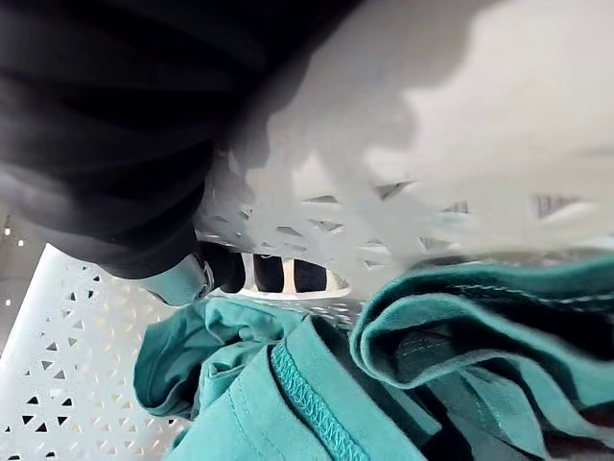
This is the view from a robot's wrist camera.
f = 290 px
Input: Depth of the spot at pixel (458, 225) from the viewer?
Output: about 56 mm
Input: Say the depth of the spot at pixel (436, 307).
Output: about 65 mm
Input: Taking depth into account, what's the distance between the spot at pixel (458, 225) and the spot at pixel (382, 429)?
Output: about 70 mm
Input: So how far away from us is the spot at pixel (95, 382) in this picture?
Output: about 181 mm
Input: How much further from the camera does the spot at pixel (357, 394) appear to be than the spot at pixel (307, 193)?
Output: about 30 mm
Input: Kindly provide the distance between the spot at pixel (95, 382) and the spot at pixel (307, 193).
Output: about 199 mm
